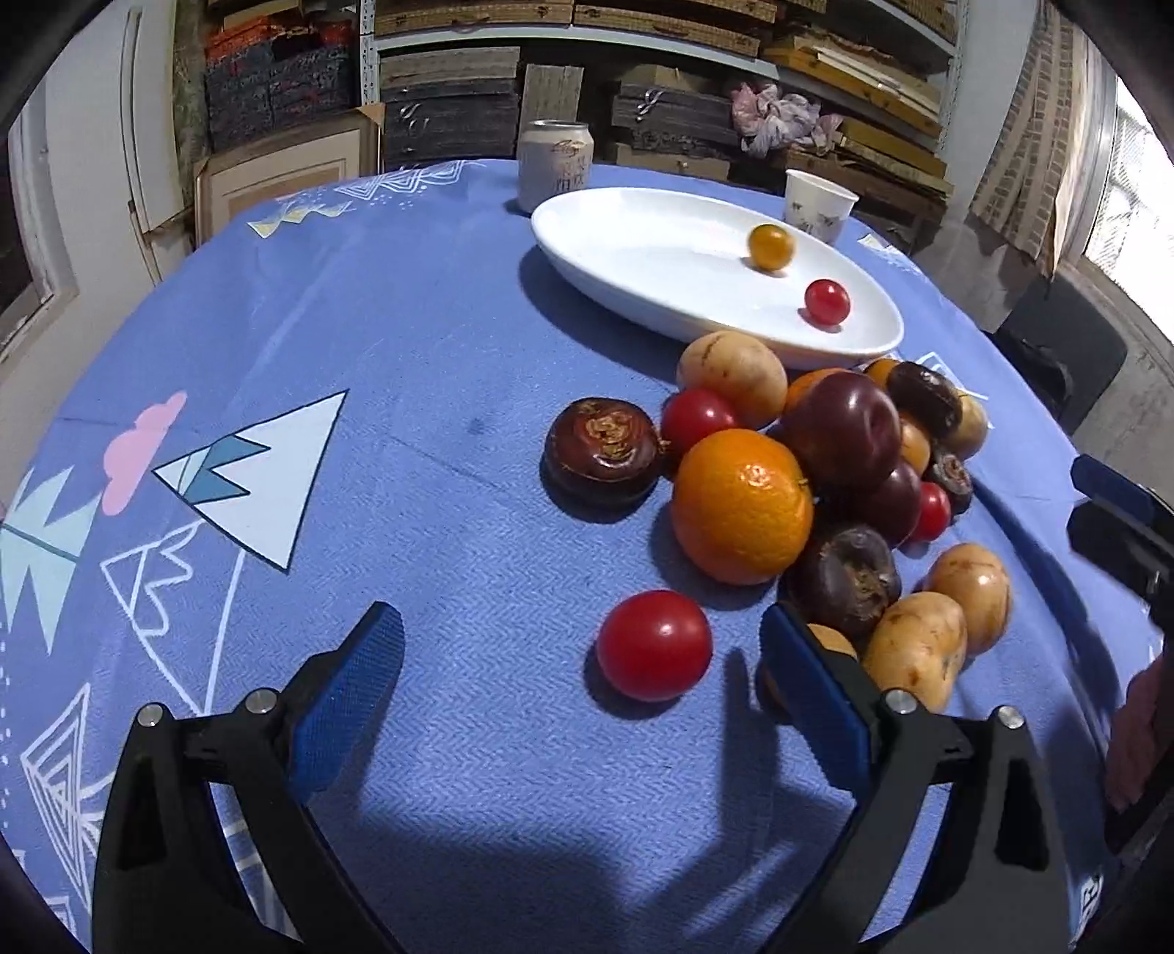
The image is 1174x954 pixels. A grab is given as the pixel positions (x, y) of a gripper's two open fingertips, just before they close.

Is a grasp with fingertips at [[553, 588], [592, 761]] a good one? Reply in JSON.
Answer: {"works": false, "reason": "slips"}

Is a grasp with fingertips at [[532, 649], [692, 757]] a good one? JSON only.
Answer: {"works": false, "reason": "slips"}

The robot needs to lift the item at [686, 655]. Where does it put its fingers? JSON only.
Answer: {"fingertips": [[572, 604], [723, 709]]}

